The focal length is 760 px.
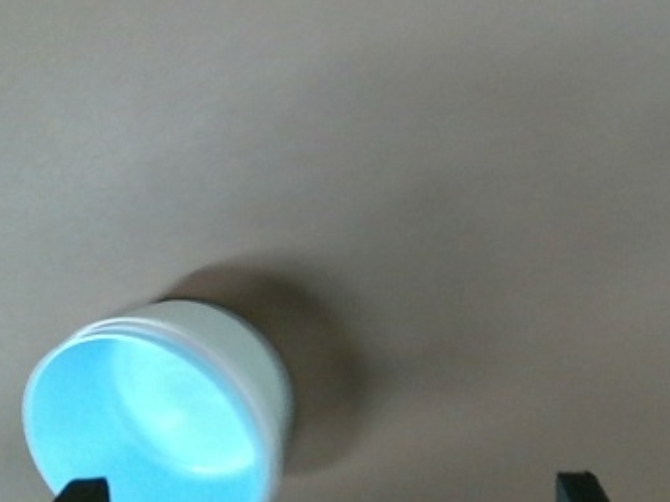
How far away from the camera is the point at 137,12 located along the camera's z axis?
32.9 centimetres

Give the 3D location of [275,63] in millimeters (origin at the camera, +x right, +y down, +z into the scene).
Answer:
(-25, -80, 318)

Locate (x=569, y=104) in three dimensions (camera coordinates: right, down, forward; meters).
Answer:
(0.090, -0.056, 0.282)

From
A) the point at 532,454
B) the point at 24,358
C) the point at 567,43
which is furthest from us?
the point at 24,358

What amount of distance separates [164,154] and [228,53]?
0.06 m

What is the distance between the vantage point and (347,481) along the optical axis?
1.261 feet

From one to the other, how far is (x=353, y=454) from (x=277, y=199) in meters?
0.13

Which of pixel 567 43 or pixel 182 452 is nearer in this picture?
pixel 567 43

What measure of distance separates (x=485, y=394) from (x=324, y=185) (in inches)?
4.67

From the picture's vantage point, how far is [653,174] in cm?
28.0

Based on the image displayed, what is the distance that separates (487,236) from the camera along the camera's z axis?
0.31 meters

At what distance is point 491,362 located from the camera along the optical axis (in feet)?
1.09

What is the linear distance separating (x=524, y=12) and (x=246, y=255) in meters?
0.17

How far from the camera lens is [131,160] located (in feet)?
1.17

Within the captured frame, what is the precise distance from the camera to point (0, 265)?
40.3 centimetres

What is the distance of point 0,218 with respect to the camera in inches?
15.45

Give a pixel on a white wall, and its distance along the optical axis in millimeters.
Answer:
(221,339), 313 millimeters

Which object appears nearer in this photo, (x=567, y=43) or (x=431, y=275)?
(x=567, y=43)
